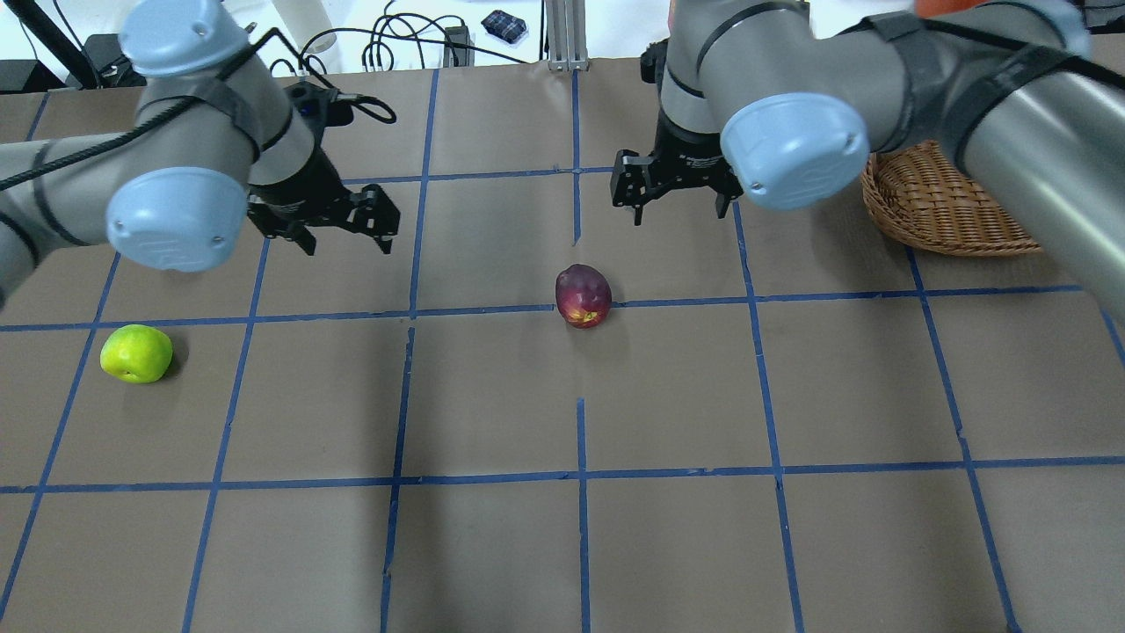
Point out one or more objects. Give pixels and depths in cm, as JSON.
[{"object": "aluminium frame post", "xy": [567, 47], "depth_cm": 102.6}, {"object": "white paper cup", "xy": [305, 19], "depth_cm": 116.8}]
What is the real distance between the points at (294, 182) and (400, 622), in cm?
51.4
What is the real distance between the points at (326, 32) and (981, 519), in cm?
133.5
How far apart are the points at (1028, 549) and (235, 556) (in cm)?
96.0
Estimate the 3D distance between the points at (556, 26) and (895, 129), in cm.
73.6
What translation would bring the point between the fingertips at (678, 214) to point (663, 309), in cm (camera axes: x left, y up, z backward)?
-1.4, -10.4, -19.0
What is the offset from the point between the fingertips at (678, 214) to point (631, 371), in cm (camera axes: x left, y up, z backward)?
3.5, -18.9, -15.8
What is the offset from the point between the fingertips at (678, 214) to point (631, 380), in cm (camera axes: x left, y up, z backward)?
3.5, -20.0, -15.1
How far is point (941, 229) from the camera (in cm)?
88.0
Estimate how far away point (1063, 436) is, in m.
0.773
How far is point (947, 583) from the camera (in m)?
0.716
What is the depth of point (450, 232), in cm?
94.7
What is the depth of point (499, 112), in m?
1.040
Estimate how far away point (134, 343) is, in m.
0.813
